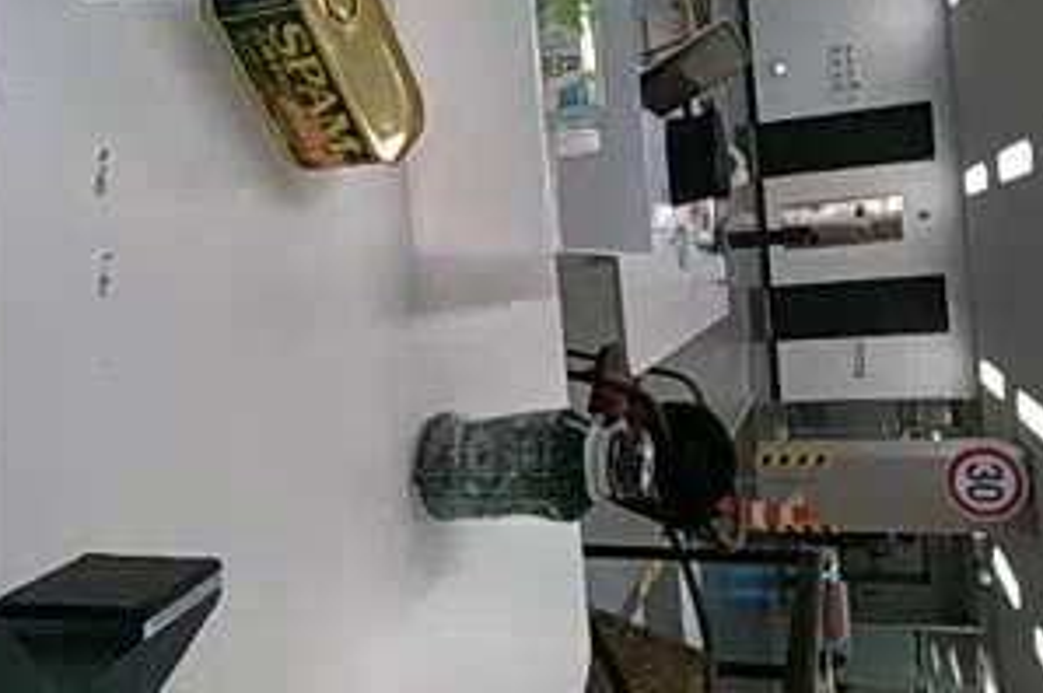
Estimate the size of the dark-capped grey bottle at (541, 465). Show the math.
Actual size ≈ 13.8 cm
Edge pixels: (414, 465), (652, 465)
Size in the image = 652 - 414 = 238 px
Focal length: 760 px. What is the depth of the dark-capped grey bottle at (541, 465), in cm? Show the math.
Depth = focal length × actual size / size in the image = 760 × 13.8 / 238 = 44.1 cm
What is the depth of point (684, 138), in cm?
165.7
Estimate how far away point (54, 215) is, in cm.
24.5
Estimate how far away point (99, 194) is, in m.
0.263
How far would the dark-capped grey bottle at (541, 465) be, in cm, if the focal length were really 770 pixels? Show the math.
Depth = focal length × actual size / size in the image = 770 × 13.8 / 238 = 44.6 cm
